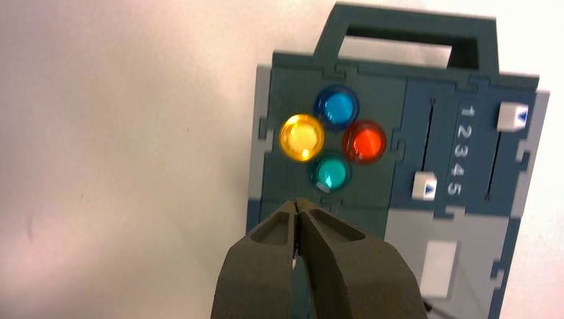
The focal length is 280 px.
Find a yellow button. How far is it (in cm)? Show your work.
Location: (302, 135)
Edges: (301, 114), (301, 161)
Apparent size = 161 − 114 = 47 px
Real size ≈ 3.4 cm
Distance from the camera = focal length × real size / apparent size = 280 × 3.4 / 47 = 20.3 cm
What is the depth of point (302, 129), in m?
0.20
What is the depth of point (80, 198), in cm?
30.2
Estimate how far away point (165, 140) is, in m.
0.29
